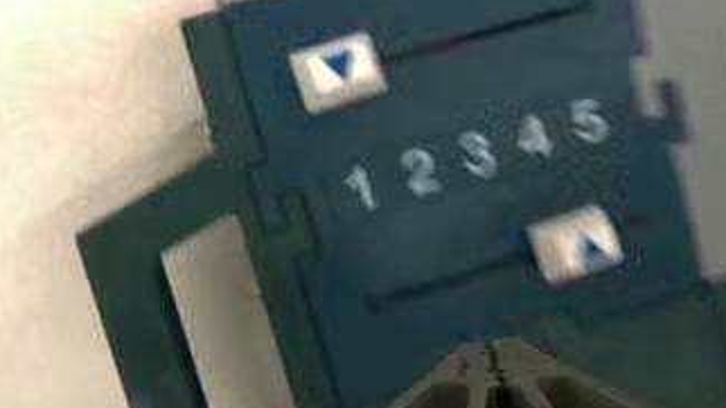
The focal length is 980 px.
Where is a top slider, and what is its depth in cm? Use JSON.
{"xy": [337, 75], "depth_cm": 21.9}
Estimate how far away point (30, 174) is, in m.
0.304
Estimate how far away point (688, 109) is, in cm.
25.2
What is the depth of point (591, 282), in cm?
24.8
